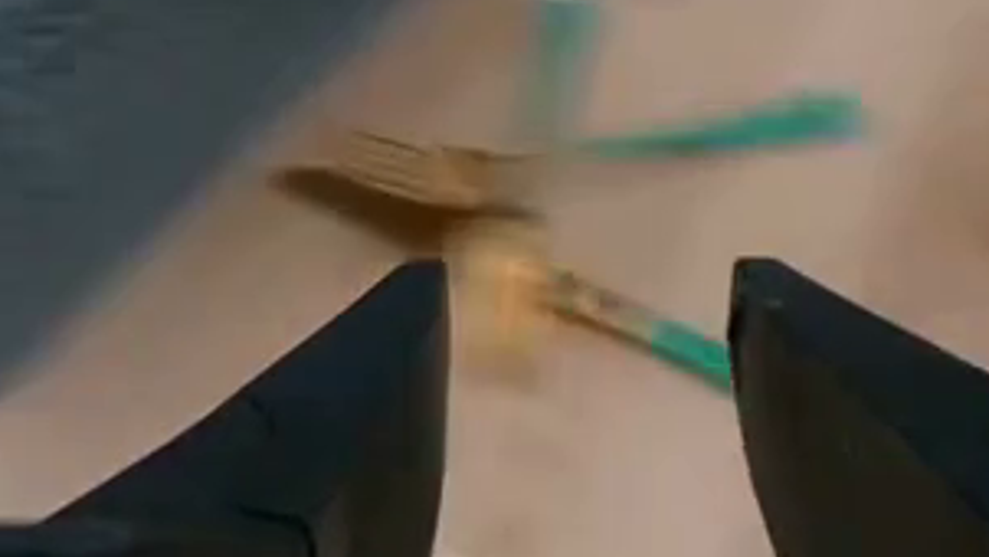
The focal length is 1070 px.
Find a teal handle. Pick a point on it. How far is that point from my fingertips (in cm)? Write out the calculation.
Where the fingertips would meet: at (601, 316), depth ≈ 11.0 cm
Teal handle: at (817, 116), depth ≈ 33.9 cm
Ahead = object depth − fingertip depth = 33.9 − 11.0 = 22.9 cm
Right of the fingertips ≈ 9.0 cm
Down from the fingertips ≈ -2.4 cm
Distance = √(ahead² + right² + down²) = √(22.9² + 9.0² + (-2.4)²) = 24.7 cm
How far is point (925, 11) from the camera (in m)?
0.369
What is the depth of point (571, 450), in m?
0.271
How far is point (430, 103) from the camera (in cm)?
36.6
